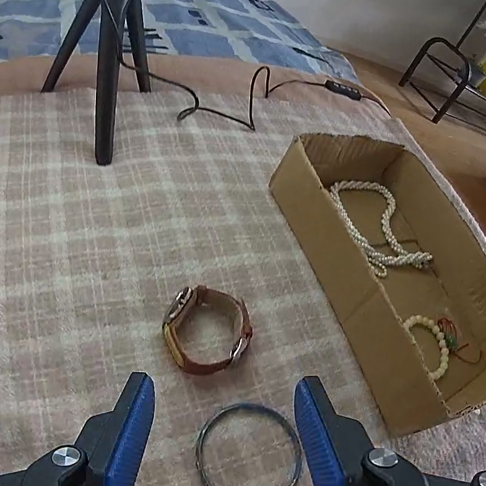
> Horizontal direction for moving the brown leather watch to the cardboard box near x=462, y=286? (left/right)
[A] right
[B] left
A
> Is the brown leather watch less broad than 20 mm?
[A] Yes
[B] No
B
